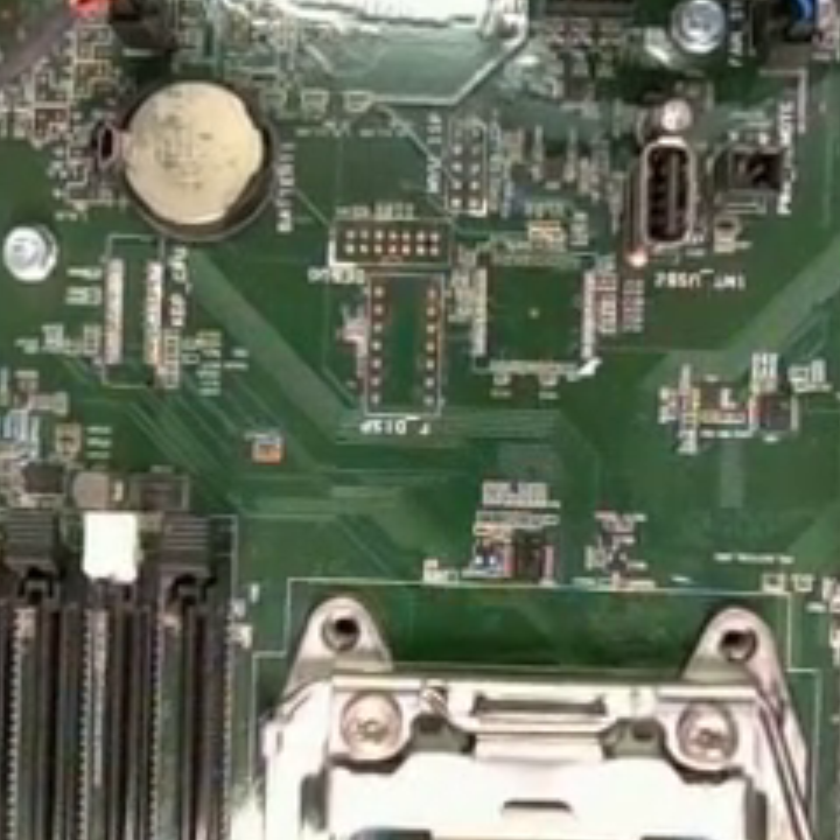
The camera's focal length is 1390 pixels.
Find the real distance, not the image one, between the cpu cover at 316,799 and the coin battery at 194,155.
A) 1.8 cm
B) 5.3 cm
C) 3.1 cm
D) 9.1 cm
D)
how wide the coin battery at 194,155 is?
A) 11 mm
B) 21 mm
B)
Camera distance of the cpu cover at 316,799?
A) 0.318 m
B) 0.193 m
B)
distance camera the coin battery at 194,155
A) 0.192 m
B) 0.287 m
A)
